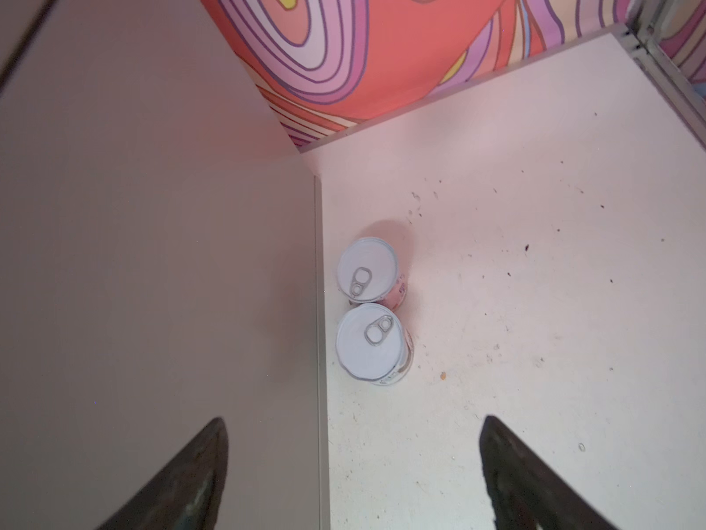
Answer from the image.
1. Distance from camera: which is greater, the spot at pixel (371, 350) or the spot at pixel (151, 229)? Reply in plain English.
the spot at pixel (371, 350)
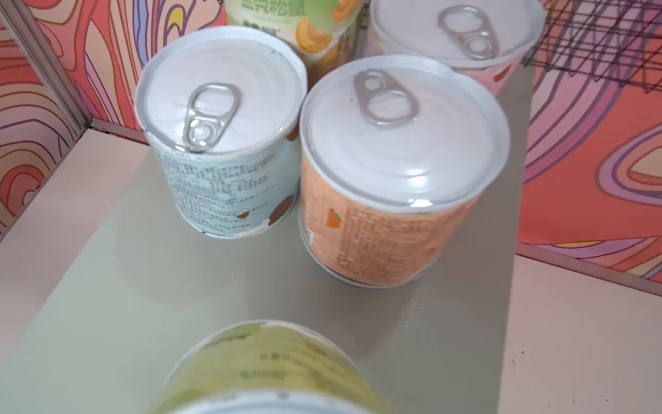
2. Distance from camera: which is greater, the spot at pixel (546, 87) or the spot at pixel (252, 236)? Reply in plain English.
the spot at pixel (546, 87)
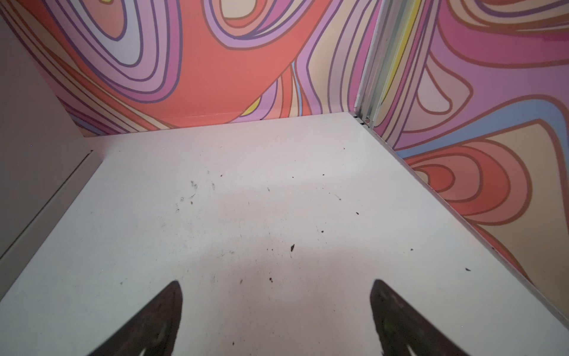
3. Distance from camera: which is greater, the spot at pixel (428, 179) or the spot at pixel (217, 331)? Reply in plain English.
the spot at pixel (428, 179)
